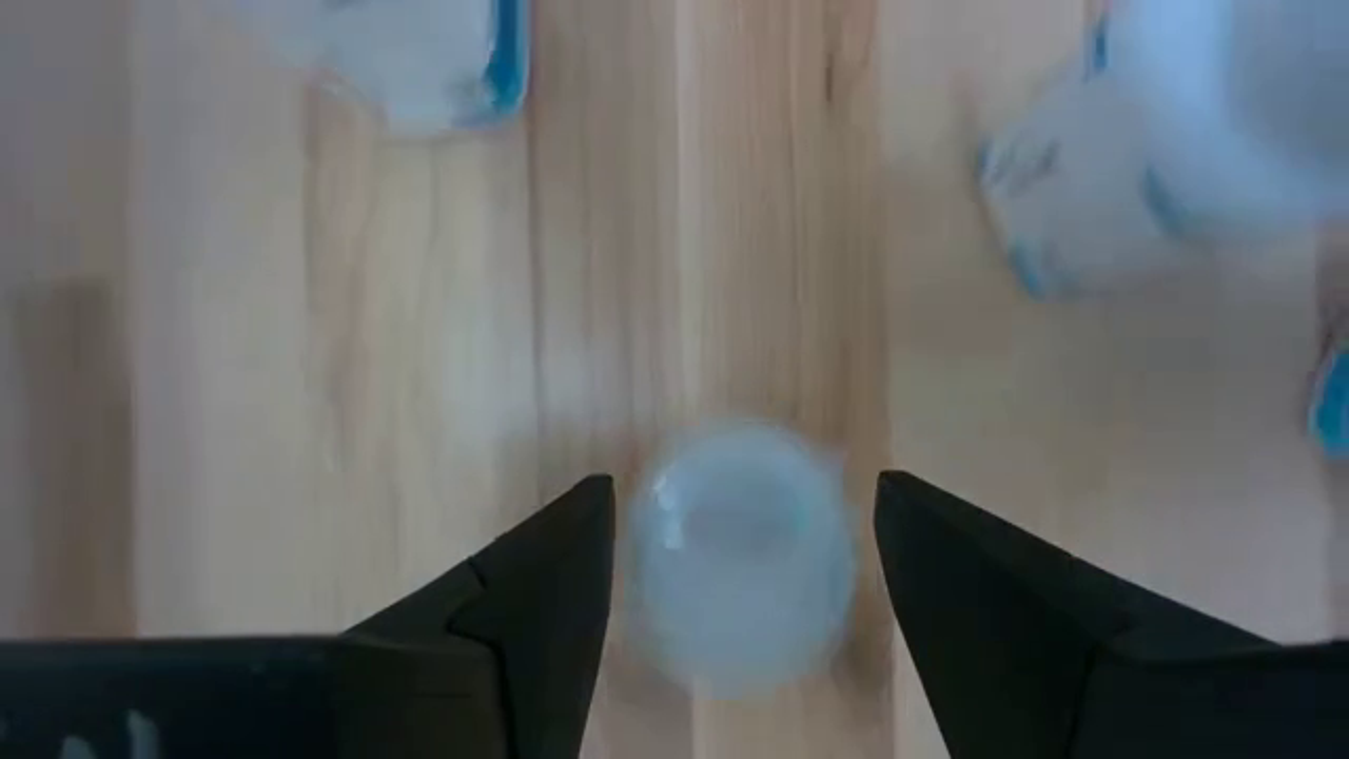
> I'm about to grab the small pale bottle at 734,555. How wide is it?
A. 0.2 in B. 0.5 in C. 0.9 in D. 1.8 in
D.
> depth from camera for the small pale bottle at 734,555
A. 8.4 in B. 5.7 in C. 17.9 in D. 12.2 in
B.
